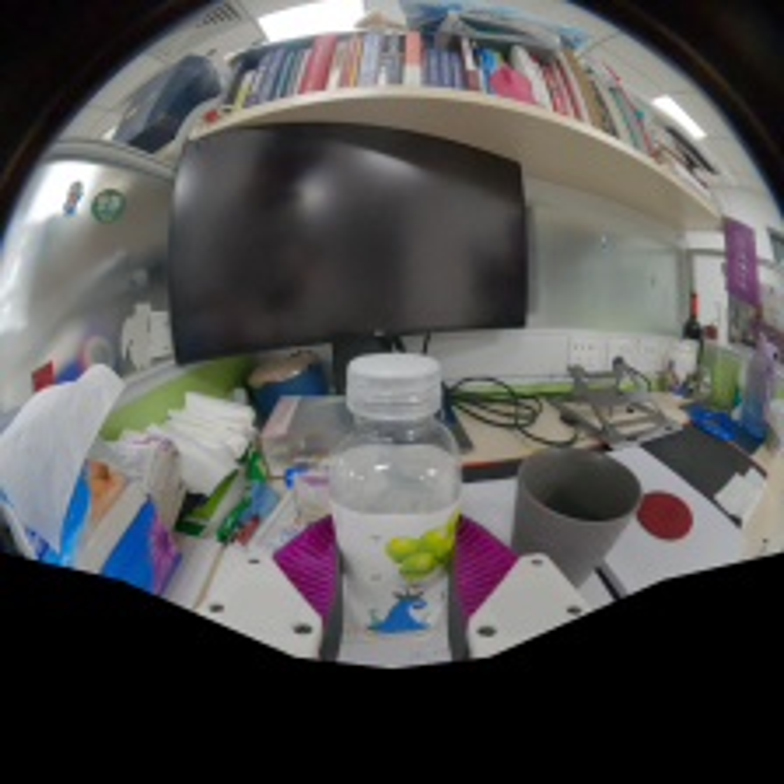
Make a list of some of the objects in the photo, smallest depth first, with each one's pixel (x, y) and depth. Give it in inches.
gray cup: [572, 509]; 7.5 in
black curved monitor: [313, 232]; 13.5 in
blue round container: [295, 376]; 18.0 in
black cable: [512, 411]; 21.0 in

